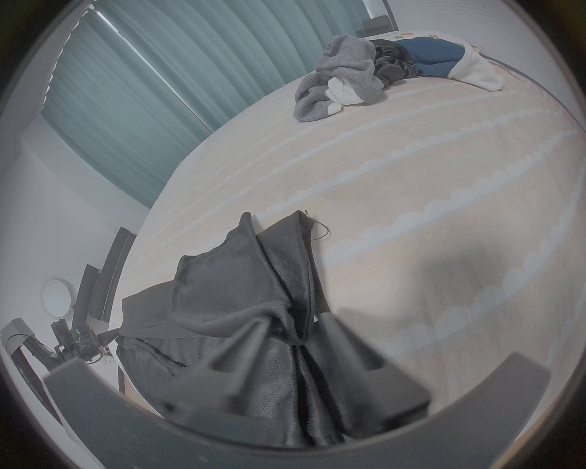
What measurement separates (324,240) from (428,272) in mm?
86

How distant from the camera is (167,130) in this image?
1124mm

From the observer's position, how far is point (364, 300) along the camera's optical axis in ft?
0.326

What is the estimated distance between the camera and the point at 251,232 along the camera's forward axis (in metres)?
0.190

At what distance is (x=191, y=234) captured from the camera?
0.275 m

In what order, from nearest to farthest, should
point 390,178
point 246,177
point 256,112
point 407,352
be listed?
point 407,352 < point 390,178 < point 246,177 < point 256,112

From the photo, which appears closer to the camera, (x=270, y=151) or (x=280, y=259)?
(x=280, y=259)

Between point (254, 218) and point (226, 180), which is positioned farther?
point (226, 180)

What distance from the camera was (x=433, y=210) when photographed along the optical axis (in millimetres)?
100

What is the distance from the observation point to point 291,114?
1.130ft

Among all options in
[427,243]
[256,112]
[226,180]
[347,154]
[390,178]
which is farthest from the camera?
[256,112]

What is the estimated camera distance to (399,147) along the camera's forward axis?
14.3cm

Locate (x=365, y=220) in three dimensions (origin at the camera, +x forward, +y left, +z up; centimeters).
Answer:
(12.7, -6.2, 1.2)

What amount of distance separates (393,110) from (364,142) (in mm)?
98

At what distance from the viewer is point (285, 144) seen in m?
0.263

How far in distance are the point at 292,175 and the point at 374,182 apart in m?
0.107

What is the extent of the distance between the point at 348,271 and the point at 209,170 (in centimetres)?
48.1

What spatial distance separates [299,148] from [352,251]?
0.190 meters

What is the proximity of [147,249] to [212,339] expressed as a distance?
49.5 centimetres

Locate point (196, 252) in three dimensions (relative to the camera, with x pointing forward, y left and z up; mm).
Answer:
(232, 155, -29)

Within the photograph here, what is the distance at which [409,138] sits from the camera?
0.142 meters

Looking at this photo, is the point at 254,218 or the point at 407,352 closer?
the point at 407,352

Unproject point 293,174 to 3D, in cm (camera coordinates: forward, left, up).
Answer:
(20.5, -0.1, 8.1)
